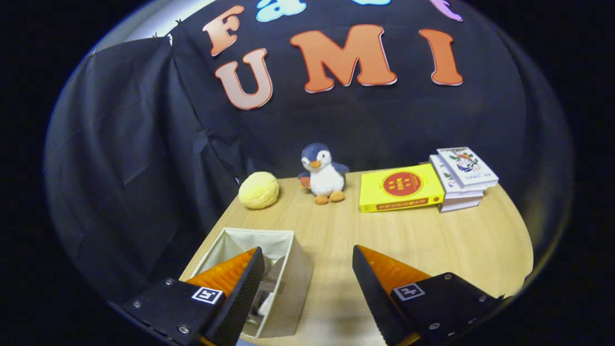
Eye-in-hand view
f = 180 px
For the yellow bun-shaped toy seen at <259, 188>, the width is 14.6 centimeters.
Measured in 3D, the distance from the toy penguin seen at <326, 172> to the storage box seen at <237, 240> is 35.7 centimeters.
When the toy penguin seen at <326, 172> and the yellow book seen at <405, 187> are compared by camera distance, the farther is the toy penguin.
The camera is separated from the yellow bun-shaped toy seen at <259, 188> by 63.0 centimeters.
